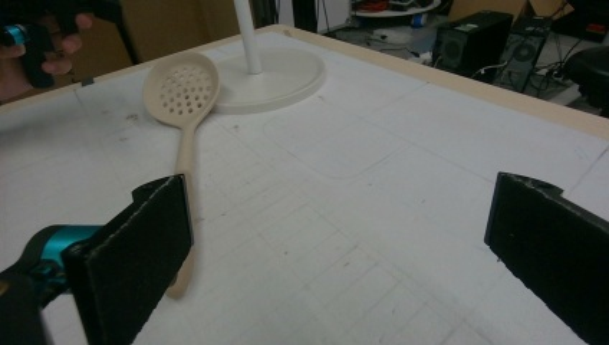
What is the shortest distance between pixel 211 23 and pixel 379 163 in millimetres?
1640

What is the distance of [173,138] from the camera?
364 mm

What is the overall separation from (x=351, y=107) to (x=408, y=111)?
2.68 inches

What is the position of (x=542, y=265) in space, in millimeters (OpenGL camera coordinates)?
(56, -22, -72)

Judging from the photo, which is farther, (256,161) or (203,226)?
(256,161)

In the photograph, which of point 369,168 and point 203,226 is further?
point 369,168

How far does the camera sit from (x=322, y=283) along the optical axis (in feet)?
0.67

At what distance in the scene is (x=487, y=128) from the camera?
0.33 metres

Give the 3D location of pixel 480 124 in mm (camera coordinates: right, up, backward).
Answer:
(188, 51, -332)

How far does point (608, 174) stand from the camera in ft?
0.85

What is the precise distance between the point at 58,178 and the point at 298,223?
264 mm

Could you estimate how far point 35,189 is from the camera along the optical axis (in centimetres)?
31.3

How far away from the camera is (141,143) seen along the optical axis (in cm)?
36.2

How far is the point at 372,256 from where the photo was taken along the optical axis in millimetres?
218

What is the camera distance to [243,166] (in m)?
0.31

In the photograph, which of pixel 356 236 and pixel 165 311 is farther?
pixel 356 236

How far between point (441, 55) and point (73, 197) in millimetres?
1768
